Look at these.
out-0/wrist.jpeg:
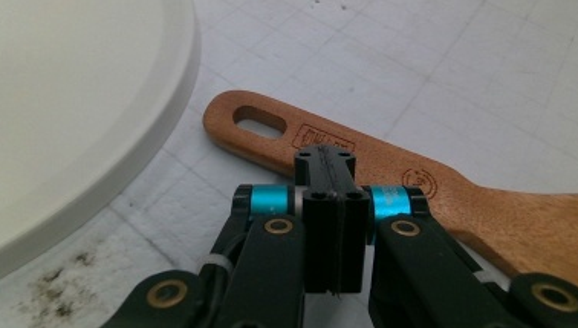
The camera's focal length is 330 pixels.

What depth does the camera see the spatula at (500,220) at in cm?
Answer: approximately 11.0 centimeters
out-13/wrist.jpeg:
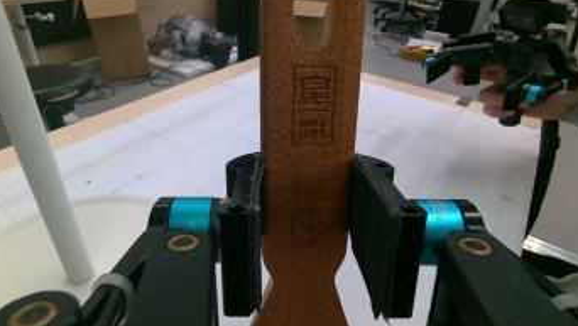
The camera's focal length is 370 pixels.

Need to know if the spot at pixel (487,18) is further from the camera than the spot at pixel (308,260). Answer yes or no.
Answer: yes
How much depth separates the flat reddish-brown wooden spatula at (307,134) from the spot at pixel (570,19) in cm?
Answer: approximately 29.4 centimeters
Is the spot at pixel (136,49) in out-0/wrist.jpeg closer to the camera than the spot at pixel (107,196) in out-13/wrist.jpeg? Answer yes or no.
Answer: yes
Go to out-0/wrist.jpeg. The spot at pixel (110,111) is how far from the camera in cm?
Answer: approximately 11.3 centimeters
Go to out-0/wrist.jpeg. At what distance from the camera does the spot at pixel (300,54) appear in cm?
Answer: approximately 14.9 centimeters
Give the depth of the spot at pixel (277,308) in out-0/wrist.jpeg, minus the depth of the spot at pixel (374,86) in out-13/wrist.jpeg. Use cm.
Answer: -66.6 centimeters
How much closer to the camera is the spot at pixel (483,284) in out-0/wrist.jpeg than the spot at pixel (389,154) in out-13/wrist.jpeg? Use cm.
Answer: 44.6 centimeters
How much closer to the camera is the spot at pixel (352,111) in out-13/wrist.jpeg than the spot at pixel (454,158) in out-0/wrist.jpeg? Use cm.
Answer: 3.1 centimeters
